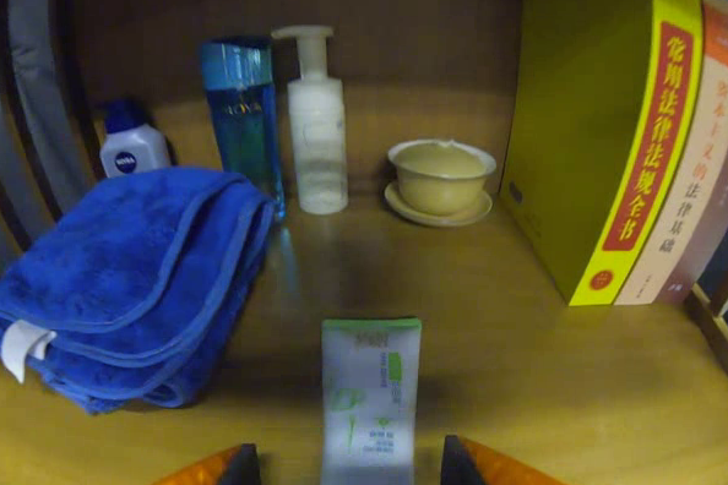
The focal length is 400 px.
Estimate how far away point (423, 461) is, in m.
0.17
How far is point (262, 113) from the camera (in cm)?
27.0
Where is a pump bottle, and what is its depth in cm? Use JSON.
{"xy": [316, 125], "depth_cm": 28.5}
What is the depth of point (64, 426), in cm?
17.7
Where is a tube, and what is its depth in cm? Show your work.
Pixel: (368, 426)
Edges: (324, 435), (415, 437)
Size in pixels = √((415 - 324)² + (437 - 435)²) = 91 px
Real size ≈ 4.4 cm
Depth = focal length · real size / size in pixels = 400 · 4.4 / 91 = 19.3 cm
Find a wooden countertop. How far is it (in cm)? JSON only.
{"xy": [536, 379], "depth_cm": 20.4}
